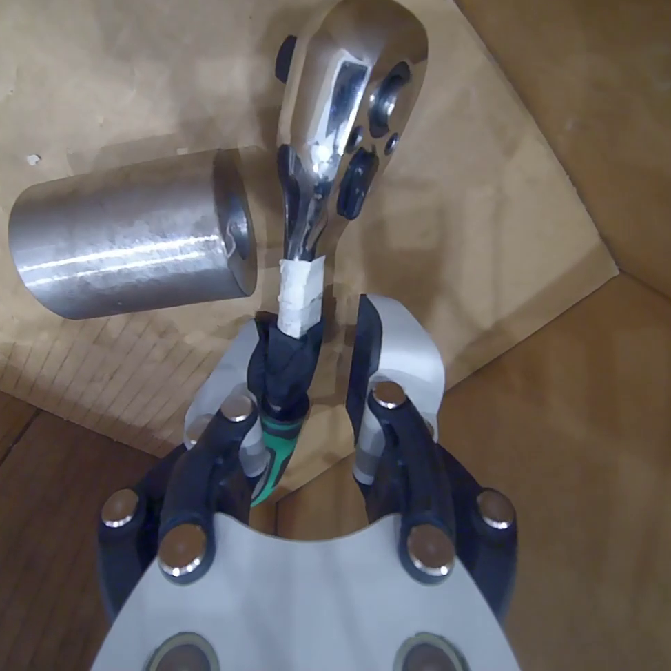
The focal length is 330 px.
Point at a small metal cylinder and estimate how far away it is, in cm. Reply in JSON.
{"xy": [153, 235], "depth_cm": 7.7}
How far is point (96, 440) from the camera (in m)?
0.16
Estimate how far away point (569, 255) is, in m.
0.12
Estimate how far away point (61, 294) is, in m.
0.08
